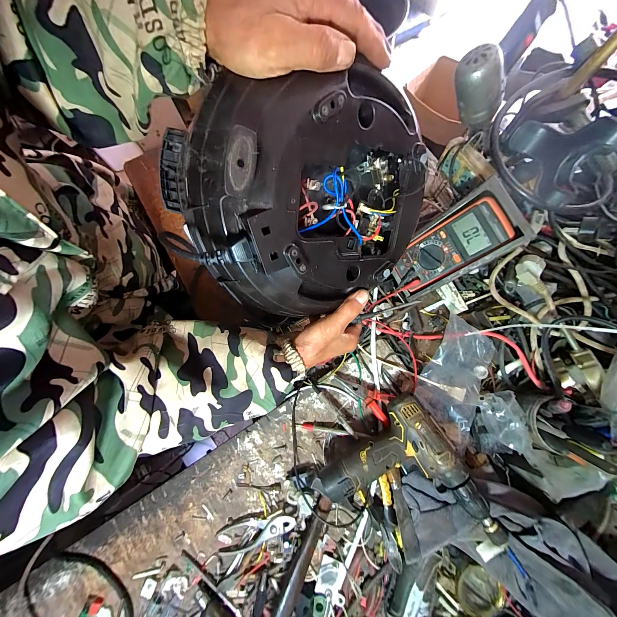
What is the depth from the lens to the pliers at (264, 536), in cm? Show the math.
Opposite edges: (219, 554), (294, 518)
Actual size across the view ≈ 13.4 cm
Size in the image = √((294 − 219)² + (554 − 518)²) = 83 px
Focal length ≈ 260 px
Distance = focal length × actual size ÷ size in the image = 260 × 13.4 ÷ 83 = 42.0 cm
